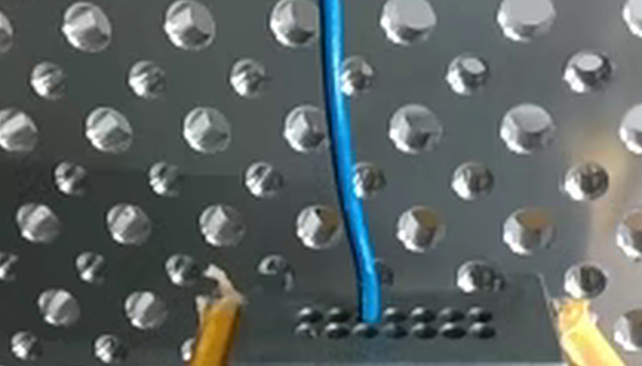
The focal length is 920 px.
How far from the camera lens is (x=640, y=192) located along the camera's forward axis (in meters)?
0.160

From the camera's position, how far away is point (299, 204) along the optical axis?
178 mm

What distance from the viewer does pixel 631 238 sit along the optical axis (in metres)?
0.164

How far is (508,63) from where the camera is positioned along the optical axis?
0.157 m

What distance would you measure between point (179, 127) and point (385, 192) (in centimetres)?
4.1

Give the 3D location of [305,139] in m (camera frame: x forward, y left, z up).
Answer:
(0.173, 0.003, 0.008)

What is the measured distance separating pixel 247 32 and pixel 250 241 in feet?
0.139

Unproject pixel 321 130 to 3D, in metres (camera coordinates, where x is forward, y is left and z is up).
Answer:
(0.171, 0.000, 0.010)

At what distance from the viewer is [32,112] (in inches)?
7.28

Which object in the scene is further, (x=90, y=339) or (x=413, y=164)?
(x=90, y=339)

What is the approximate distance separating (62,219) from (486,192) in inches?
3.43

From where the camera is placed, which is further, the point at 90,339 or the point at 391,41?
the point at 90,339

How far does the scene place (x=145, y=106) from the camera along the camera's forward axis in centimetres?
17.8

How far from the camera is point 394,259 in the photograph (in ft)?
0.582

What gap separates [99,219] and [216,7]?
5.3cm

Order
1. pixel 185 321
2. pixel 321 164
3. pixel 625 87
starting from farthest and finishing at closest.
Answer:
pixel 185 321, pixel 321 164, pixel 625 87

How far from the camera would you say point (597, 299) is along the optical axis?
0.170 m

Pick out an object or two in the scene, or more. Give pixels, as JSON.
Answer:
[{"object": "blue cable", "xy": [339, 115]}]
